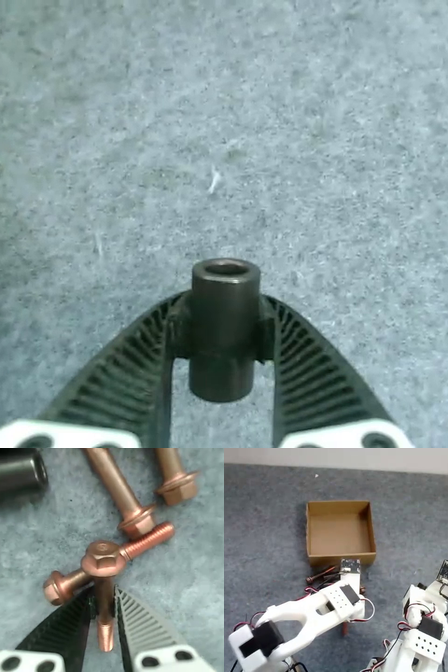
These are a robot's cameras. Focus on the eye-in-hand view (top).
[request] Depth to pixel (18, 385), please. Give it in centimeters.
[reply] 17.5cm, roughly.
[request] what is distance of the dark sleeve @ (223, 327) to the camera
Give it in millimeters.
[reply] Looks like 109mm.
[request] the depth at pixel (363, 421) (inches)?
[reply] Close to 3.0in.
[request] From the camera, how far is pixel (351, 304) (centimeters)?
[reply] It's roughly 17.1cm from the lens.
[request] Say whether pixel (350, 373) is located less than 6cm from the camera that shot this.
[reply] Nope.
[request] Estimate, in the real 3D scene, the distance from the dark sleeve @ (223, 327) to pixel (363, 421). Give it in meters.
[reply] Around 0.042m, point to point.
